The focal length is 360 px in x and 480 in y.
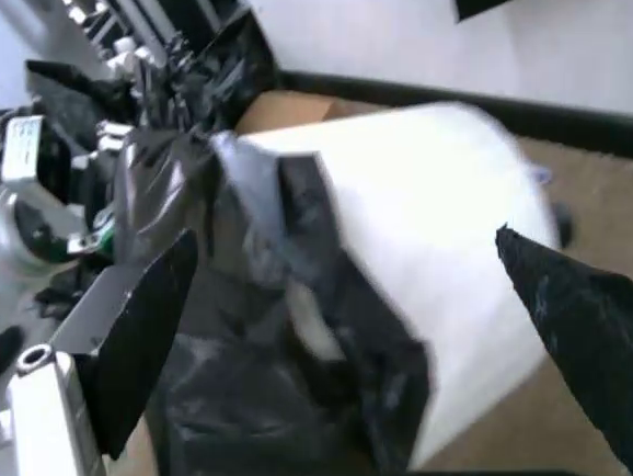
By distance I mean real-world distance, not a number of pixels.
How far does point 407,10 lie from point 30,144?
0.543 metres

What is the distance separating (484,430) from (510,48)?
1.281 ft

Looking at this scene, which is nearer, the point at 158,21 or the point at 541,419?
the point at 541,419

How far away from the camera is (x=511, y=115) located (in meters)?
0.576

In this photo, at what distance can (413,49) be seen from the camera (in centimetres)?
63.6

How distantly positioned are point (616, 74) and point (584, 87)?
3.8 cm

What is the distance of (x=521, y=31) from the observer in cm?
48.4

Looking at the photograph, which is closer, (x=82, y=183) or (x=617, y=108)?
(x=82, y=183)

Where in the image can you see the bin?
(432,230)

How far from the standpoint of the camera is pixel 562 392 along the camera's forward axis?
16.04 inches

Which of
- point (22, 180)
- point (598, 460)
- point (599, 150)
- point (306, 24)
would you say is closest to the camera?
point (22, 180)

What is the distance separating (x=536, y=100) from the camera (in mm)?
536

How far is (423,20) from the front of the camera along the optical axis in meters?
0.581

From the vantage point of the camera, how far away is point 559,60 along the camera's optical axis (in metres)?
0.474

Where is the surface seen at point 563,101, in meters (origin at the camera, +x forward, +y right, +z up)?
(0.507, 0.349, 0.145)

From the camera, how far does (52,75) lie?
82.4cm

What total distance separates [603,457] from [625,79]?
33.0cm

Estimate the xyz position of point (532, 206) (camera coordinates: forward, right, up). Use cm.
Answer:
(25.0, 15.0, 1.6)
